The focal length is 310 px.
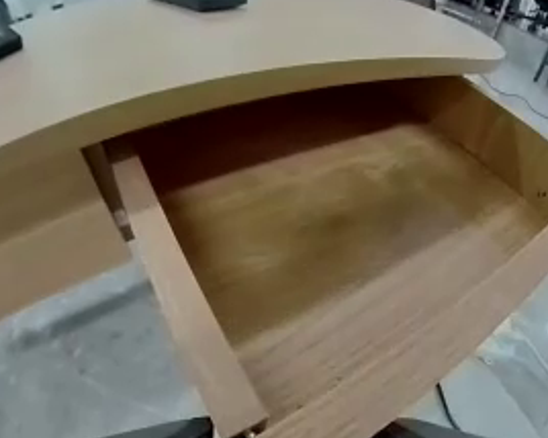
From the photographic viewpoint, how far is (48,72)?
16.6 centimetres

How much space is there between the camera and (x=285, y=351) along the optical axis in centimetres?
12.8

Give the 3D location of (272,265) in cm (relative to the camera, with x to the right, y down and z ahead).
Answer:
(-0.1, 2.3, 15.2)

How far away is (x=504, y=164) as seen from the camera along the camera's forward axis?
21.0 cm

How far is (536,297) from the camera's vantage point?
55.8 centimetres

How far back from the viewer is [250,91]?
0.510 ft

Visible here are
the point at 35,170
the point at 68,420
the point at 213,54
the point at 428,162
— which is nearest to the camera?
the point at 35,170

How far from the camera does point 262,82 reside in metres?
0.156

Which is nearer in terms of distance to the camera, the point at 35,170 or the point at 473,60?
the point at 35,170

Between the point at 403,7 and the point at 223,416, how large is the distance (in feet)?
1.726

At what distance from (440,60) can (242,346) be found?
240 millimetres

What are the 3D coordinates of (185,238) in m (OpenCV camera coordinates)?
(-0.047, 0.010, 0.159)

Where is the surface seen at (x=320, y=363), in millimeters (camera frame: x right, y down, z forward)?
(20, 64, 125)

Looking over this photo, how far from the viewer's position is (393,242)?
0.165 meters

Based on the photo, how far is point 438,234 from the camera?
0.561ft

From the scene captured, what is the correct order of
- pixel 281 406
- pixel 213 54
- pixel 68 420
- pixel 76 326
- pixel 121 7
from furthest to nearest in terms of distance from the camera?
1. pixel 76 326
2. pixel 68 420
3. pixel 121 7
4. pixel 213 54
5. pixel 281 406

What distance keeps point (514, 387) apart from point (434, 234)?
53.6 cm

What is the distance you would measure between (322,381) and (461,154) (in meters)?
0.215

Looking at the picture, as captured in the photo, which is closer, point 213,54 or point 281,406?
point 281,406

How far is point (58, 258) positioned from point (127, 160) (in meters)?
0.098

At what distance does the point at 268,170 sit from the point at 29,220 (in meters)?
0.150

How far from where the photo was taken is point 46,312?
0.525 m

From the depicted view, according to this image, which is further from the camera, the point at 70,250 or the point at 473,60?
the point at 473,60
